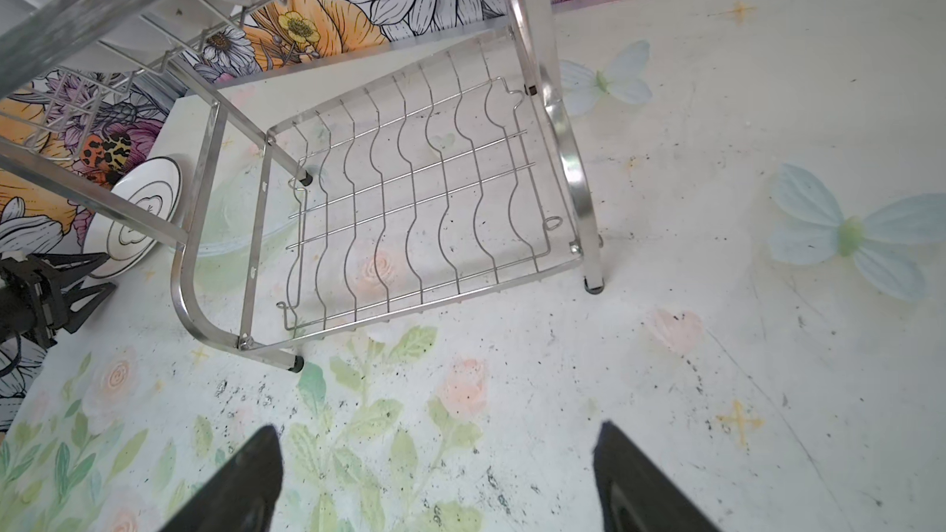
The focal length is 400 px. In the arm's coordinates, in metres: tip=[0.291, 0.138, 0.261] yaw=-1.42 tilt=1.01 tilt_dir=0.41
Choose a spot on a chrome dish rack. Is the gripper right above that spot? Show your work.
Chrome dish rack: pixel (408, 189)
Going straight down, the gripper lands at: (559, 446)
Gap right in the picture ≈ -0.137 m
Gap up in the picture ≈ 0.239 m
Picture right, in the arm's axes = (cos(yaw), sin(yaw)) = (cos(-1.42), sin(-1.42)) = (0.150, -0.989)
Picture up, in the arm's axes = (-sin(yaw), cos(yaw)) = (0.989, 0.150)
Move = gap right × picture right + gap up × picture up = -0.137 × (0.150, -0.989) + 0.239 × (0.989, 0.150) = (0.216, 0.171) m
Target = tip + move = (0.291, 0.138) + (0.216, 0.171) = (0.507, 0.309) m
Distance to move = √(0.216² + 0.171²) = 0.275 m
Lined up (within 0.02 m)? 0.275 ≥ 0.02, so no
